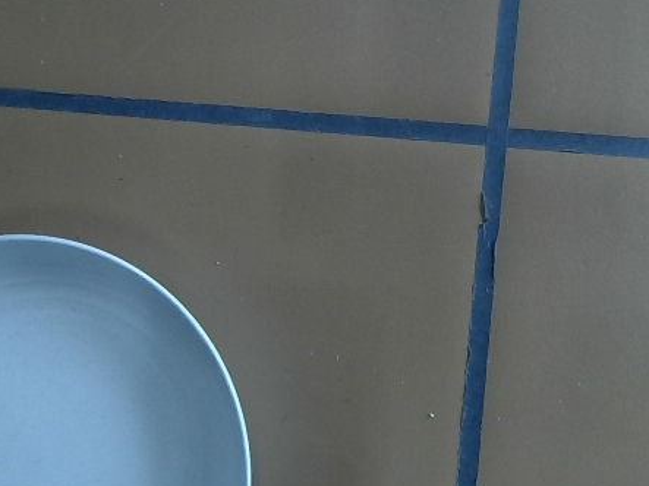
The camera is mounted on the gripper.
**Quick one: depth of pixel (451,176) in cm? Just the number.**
33.8

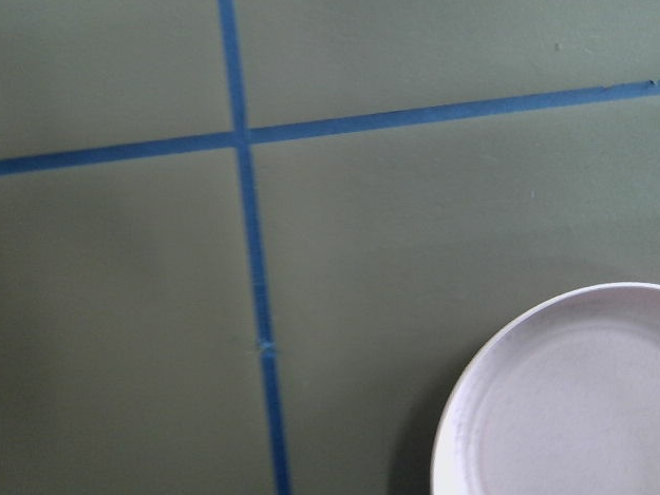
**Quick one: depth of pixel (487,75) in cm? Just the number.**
31.5

